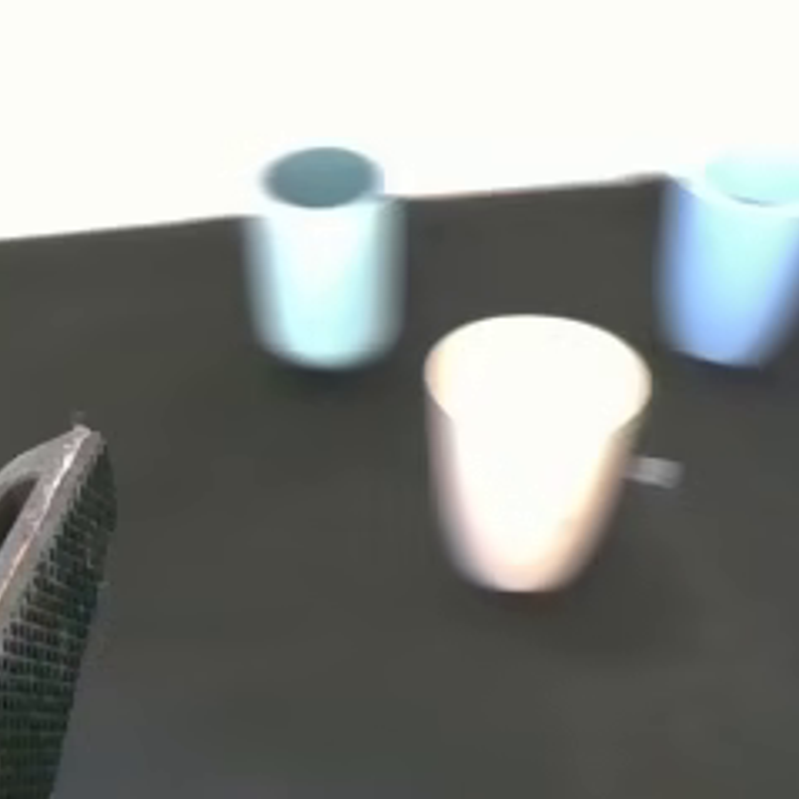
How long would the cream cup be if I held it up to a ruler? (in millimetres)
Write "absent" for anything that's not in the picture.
117 mm.
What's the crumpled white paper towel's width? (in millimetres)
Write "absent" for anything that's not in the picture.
absent
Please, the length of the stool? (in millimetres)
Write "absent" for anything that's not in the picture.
absent
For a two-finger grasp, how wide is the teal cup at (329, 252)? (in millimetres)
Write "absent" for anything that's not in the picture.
78 mm.
